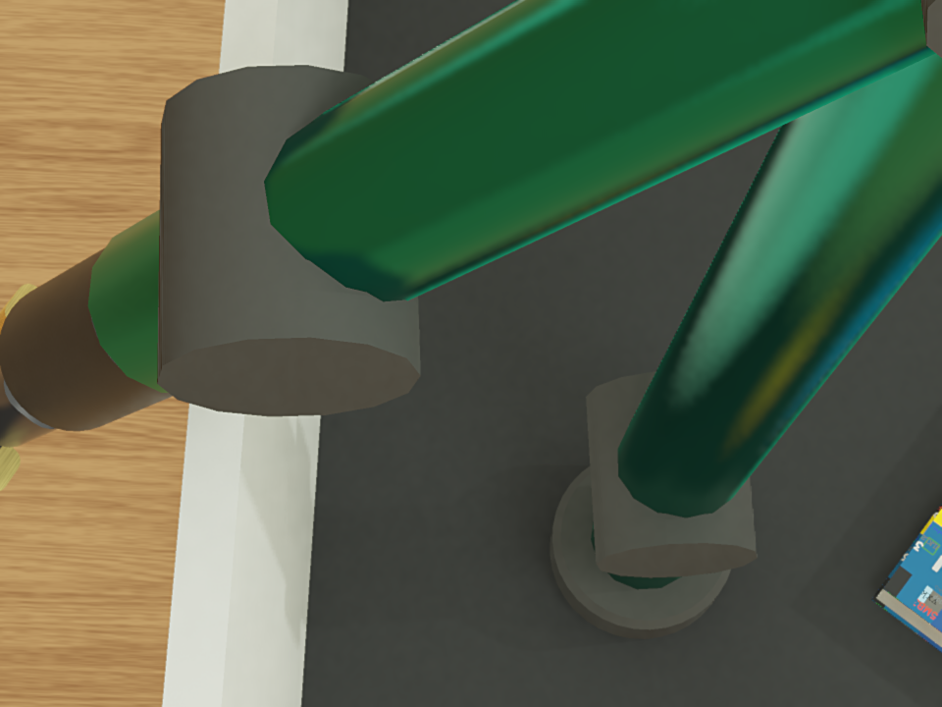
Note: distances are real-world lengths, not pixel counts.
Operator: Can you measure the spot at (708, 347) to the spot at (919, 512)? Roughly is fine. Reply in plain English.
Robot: distance from the spot at (708, 347) to the spot at (919, 512) is roughly 16 in
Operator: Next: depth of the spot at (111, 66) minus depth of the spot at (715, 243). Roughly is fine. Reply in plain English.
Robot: The depth of the spot at (111, 66) exceeds that of the spot at (715, 243) by 36 in.
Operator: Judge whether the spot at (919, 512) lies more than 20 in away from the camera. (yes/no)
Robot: yes
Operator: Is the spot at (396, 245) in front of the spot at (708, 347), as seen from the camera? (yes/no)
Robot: yes
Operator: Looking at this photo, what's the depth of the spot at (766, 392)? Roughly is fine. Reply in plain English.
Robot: Along the camera's viewing axis, the spot at (766, 392) is 25 in out.
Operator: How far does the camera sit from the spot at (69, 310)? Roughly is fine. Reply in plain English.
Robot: The distance from the camera to the spot at (69, 310) comes out to 23 in.
